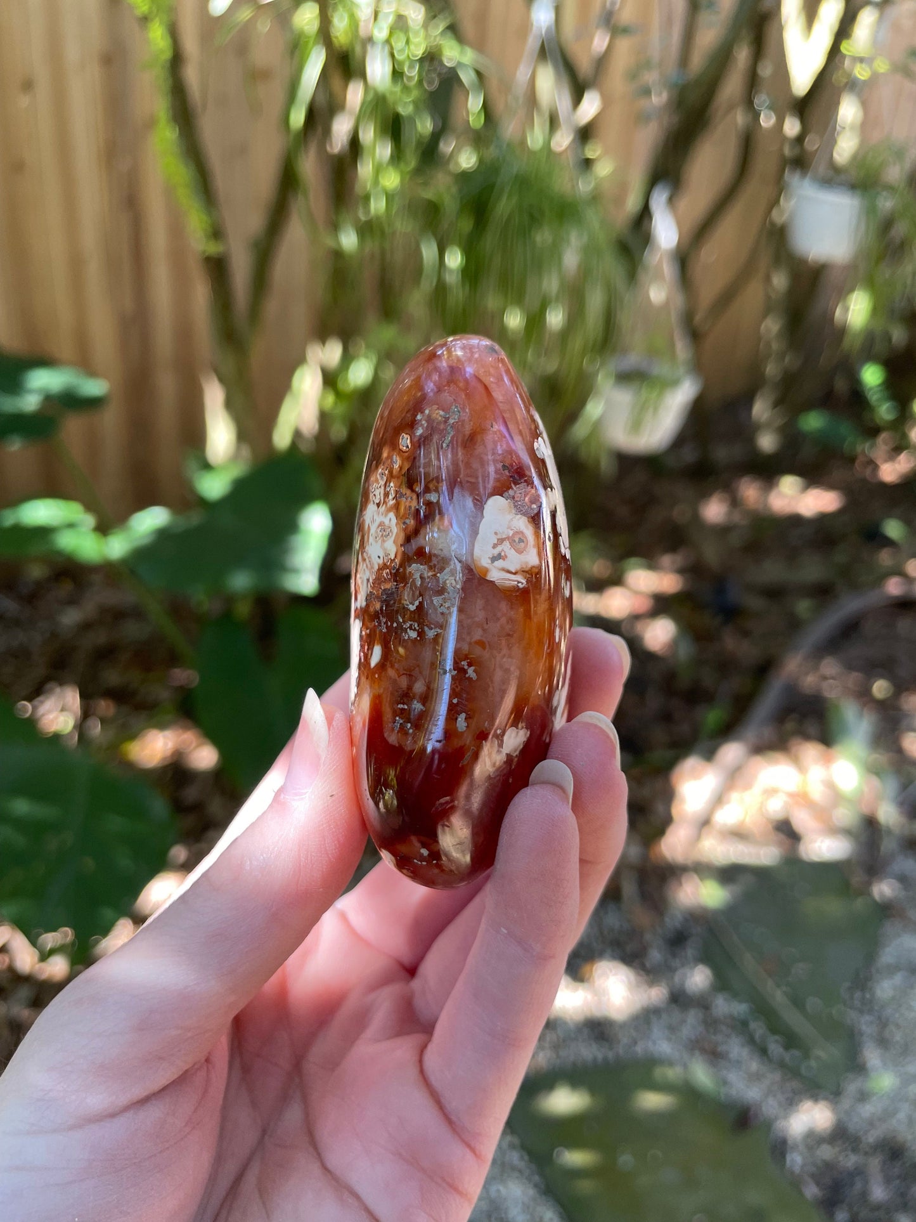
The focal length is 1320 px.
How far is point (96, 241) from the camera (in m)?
1.904
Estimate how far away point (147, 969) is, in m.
0.999
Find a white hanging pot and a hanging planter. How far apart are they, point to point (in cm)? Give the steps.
White hanging pot: at (646, 417), depth ≈ 183.3 cm
Hanging planter: at (650, 352), depth ≈ 197.9 cm
Difference across the image ≈ 12.2 cm
Depth difference = 197.9 - 183.3 = 14.6 cm
Total distance = √(difference across the image² + depth difference²) = √(12.2² + 14.6²) = 19.0 cm
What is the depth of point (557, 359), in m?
1.753
